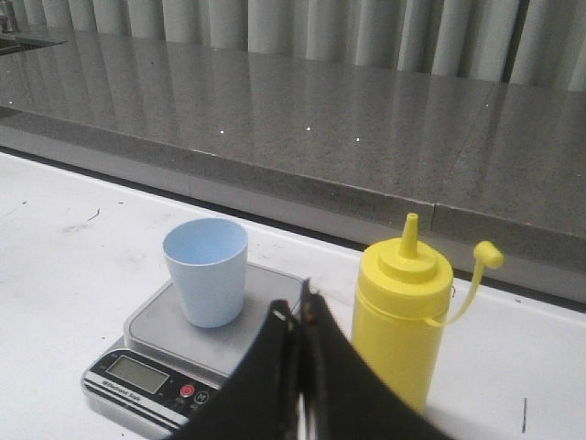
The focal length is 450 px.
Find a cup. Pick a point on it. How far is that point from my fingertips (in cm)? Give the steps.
Where the fingertips would meet: at (301, 333), depth: about 11.7 cm
Cup: at (206, 249), depth: about 42.8 cm
Ahead = object depth - fingertip depth = 42.8 - 11.7 = 31.1 cm
Right of the fingertips: about -8.3 cm
Down from the fingertips: about 0.6 cm
Straight-line distance = sqrt(ahead^2 + right^2 + down^2) = sqrt(31.1^2 + (-8.3)^2 + 0.6^2) = 32.2 cm
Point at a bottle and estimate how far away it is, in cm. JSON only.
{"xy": [406, 279], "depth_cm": 28.9}
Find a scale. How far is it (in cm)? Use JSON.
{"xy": [161, 371], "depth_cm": 39.9}
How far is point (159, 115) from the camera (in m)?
0.777
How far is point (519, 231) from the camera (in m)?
0.489
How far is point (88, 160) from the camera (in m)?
0.772
